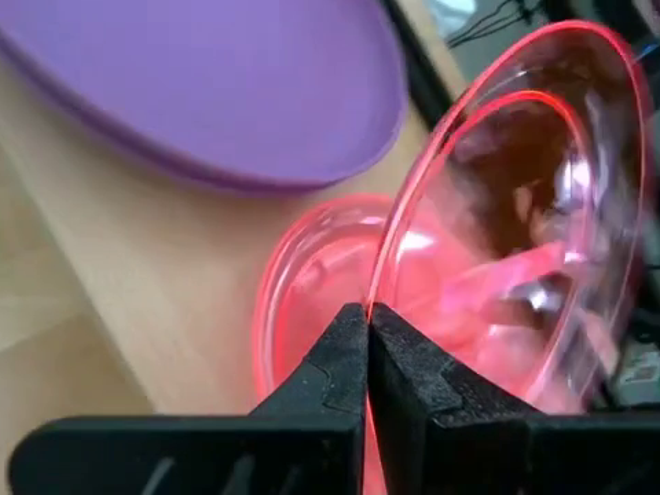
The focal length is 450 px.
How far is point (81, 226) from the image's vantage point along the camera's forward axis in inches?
5.81

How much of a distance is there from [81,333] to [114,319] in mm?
146

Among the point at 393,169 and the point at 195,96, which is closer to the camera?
the point at 195,96

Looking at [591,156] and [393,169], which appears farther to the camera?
[393,169]

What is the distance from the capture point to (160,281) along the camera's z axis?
158 mm

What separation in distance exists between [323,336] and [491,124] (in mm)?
93

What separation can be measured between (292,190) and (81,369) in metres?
0.182

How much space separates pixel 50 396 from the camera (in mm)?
245

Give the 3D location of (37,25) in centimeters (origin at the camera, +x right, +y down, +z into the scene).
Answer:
(-10.1, -7.7, 15.2)

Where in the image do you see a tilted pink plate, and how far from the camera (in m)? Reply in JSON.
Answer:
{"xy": [530, 206], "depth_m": 0.157}

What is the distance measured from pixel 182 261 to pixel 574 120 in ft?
0.487

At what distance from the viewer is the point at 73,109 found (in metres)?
0.141

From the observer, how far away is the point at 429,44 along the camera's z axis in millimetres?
645

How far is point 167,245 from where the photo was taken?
16.3 centimetres

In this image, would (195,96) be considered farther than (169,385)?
Yes

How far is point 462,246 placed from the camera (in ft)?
0.473

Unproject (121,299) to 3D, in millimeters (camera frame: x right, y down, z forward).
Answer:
(-70, 17, 148)

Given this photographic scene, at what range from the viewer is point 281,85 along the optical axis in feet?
0.706
